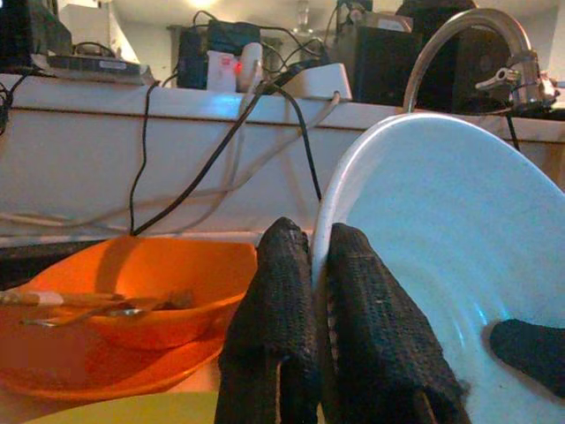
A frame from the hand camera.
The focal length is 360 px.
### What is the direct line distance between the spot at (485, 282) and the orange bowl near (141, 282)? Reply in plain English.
The real-world distance between the spot at (485, 282) and the orange bowl near (141, 282) is approximately 31.5 cm.

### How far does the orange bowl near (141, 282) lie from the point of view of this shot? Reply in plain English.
In this image, the depth of the orange bowl near (141, 282) is roughly 36.4 cm.

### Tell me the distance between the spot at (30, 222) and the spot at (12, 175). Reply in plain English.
As the crow flies, the spot at (30, 222) to the spot at (12, 175) is 5.9 cm.

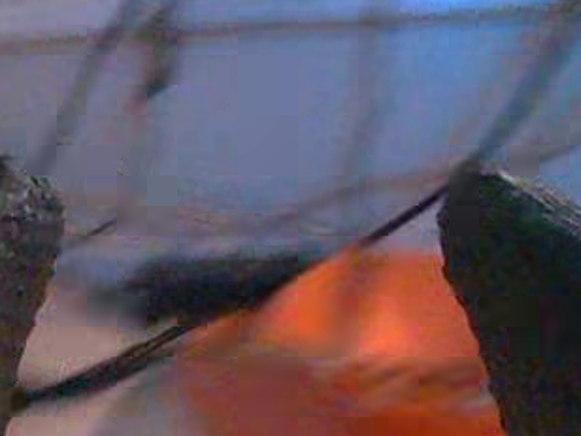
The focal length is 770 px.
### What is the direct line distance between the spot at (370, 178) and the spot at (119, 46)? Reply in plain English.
The real-world distance between the spot at (370, 178) and the spot at (119, 46) is approximately 20.4 cm.

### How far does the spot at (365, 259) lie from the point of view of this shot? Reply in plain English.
In this image, the depth of the spot at (365, 259) is roughly 46.5 cm.

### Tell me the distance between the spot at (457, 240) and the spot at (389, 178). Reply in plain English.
As the crow flies, the spot at (457, 240) to the spot at (389, 178) is 44.4 cm.

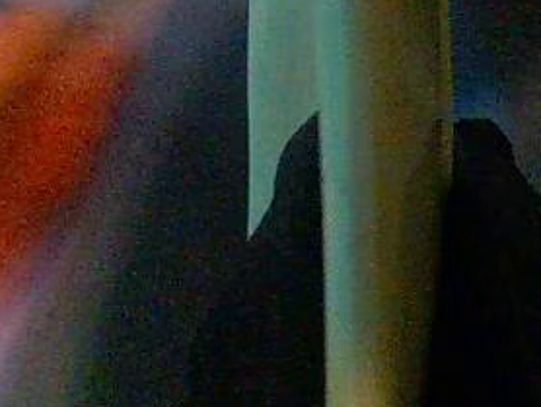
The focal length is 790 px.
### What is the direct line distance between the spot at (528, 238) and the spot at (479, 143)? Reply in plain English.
The real-world distance between the spot at (528, 238) and the spot at (479, 143) is approximately 1.7 cm.

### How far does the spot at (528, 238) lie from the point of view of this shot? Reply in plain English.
In this image, the depth of the spot at (528, 238) is roughly 6.9 cm.

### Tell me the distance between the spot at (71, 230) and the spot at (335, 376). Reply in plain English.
As the crow flies, the spot at (71, 230) to the spot at (335, 376) is 31.7 cm.

